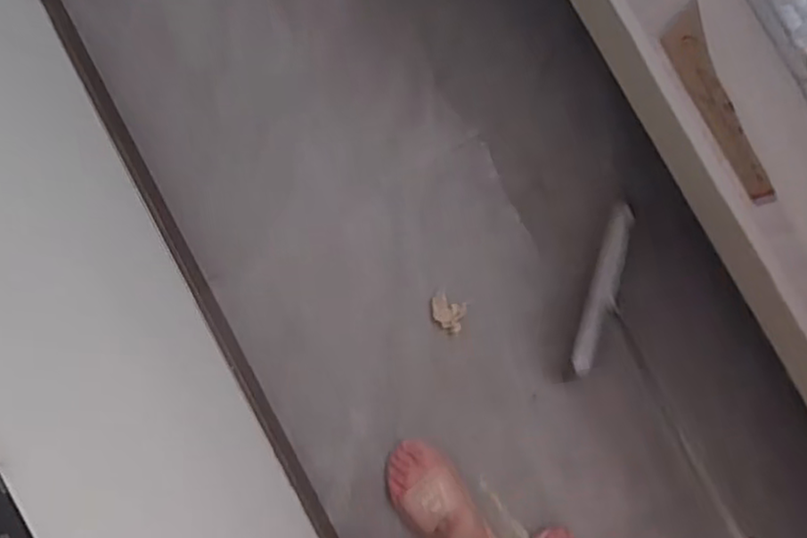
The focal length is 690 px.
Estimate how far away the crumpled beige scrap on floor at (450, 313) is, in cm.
112.7
